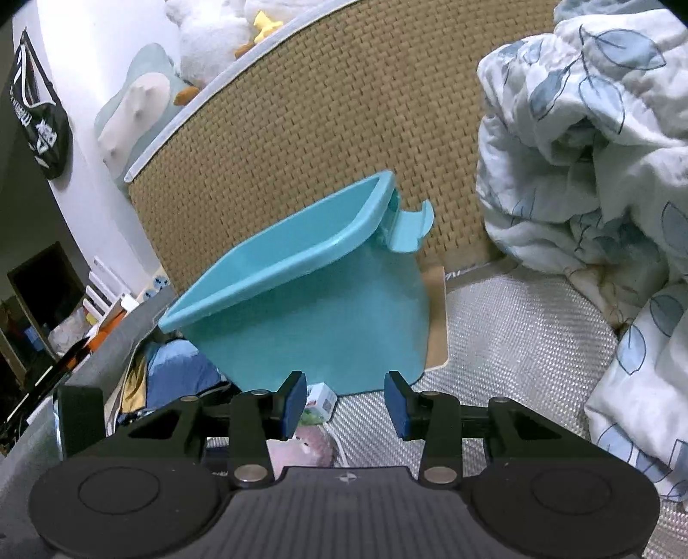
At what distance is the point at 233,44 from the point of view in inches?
16.19

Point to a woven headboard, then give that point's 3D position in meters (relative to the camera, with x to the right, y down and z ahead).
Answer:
(323, 120), at (-0.030, -0.258, 0.395)

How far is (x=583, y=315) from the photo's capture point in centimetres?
20.3

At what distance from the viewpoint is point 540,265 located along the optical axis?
25.5 centimetres

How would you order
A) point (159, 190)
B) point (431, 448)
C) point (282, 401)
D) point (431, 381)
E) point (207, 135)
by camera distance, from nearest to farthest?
1. point (431, 448)
2. point (282, 401)
3. point (431, 381)
4. point (207, 135)
5. point (159, 190)

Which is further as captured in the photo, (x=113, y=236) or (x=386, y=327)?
(x=113, y=236)

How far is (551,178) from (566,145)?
6.4 cm

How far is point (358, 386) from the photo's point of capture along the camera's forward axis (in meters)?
0.292

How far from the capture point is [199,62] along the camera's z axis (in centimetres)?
42.7

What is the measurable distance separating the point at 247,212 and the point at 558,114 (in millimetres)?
462

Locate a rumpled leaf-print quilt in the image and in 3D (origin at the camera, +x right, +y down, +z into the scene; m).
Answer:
[594, 180], at (0.174, -0.087, 0.161)

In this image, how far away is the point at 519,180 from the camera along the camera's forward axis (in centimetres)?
25.1

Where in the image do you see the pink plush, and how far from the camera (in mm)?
(301, 449), 222 mm

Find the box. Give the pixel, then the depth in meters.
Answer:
(320, 398), 0.285 meters

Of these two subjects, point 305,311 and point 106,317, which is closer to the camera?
point 305,311

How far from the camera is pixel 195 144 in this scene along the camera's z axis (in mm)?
454

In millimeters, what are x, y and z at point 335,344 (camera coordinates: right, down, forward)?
(-8, 32, 262)

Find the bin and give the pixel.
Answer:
(310,309)

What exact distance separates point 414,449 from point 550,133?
0.770 ft

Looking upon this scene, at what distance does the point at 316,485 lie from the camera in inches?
2.11

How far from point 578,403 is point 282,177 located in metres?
0.459

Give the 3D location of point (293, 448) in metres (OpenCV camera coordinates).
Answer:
(-0.038, 0.107, 0.221)
